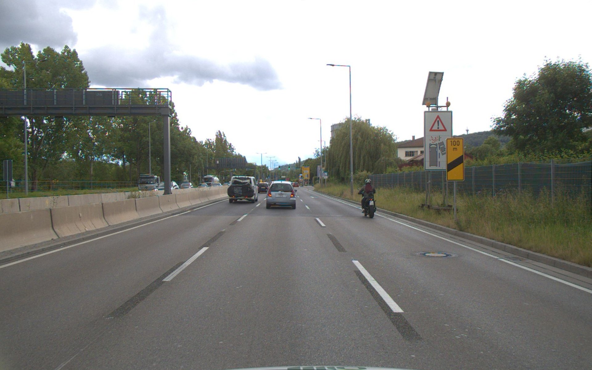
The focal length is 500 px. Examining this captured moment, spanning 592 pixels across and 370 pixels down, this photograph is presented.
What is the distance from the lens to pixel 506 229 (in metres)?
13.1

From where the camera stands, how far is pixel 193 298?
21.5 ft

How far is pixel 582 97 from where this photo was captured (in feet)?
103

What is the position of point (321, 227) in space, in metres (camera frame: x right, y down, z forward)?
(0.71, 1.50, 17.34)

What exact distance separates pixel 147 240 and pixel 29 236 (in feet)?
9.15

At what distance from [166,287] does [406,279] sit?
3794mm

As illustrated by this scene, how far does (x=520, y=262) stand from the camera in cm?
1003

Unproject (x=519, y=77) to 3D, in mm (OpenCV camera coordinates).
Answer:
(14471, -6619, 33033)

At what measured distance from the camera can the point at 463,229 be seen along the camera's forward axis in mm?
15143

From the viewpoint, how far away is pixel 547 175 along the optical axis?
17.7 m

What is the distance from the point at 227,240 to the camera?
13331mm

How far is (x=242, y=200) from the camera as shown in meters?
34.7

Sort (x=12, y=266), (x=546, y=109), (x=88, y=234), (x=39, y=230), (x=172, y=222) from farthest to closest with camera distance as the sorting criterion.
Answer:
(x=546, y=109)
(x=172, y=222)
(x=88, y=234)
(x=39, y=230)
(x=12, y=266)

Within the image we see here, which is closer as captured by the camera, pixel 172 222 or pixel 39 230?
pixel 39 230

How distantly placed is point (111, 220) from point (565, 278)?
43.8 feet

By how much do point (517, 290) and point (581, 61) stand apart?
3022cm

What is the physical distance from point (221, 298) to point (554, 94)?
30.7m

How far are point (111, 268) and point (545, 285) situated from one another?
727cm

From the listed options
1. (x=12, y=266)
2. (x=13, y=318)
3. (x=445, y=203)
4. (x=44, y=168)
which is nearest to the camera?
(x=13, y=318)

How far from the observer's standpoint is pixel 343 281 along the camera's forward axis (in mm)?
7839

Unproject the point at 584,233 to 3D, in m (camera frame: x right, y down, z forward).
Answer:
(6.58, 1.15, 11.54)

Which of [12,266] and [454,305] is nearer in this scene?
[454,305]

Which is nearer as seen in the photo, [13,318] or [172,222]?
[13,318]
